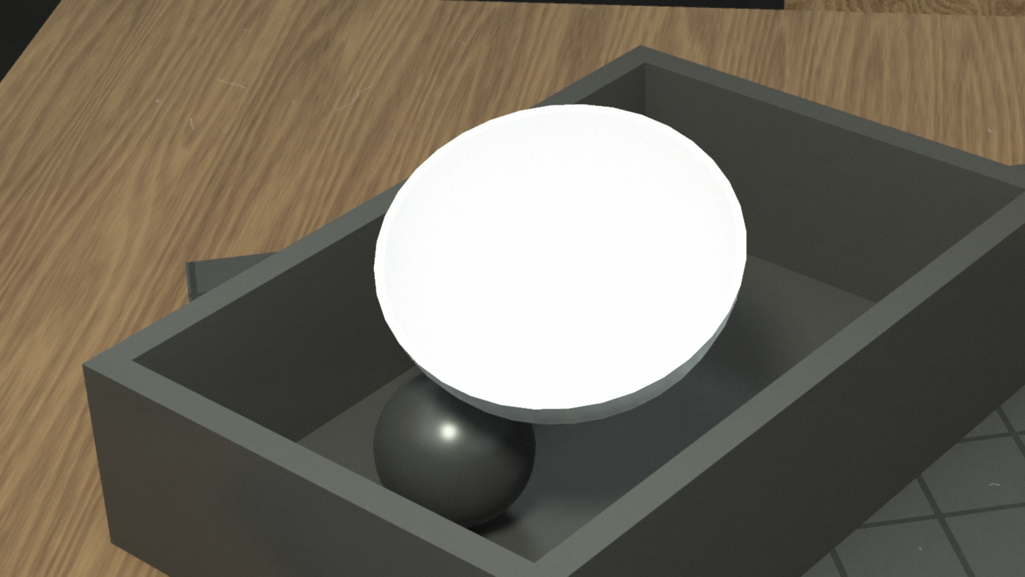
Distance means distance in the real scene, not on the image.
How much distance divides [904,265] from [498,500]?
0.696ft

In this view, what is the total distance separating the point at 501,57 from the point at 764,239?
0.231 metres

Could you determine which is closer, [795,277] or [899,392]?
[899,392]

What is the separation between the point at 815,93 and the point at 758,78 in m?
0.031

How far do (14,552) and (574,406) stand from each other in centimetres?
21.6

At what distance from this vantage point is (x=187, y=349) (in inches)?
32.04

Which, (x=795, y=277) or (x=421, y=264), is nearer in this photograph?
(x=421, y=264)

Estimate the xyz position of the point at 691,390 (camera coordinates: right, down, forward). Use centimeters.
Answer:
(6.7, 3.8, 89.3)

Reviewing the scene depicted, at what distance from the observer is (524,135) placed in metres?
0.828

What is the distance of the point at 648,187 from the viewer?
2.716ft

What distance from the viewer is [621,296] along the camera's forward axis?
0.825m

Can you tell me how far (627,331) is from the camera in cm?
81.6

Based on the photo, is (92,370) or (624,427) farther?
(624,427)

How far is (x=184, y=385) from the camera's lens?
81.8 cm

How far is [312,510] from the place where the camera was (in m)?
0.738

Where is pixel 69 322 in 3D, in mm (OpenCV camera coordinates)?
(-178, 14, 959)

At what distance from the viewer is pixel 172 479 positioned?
0.786 meters
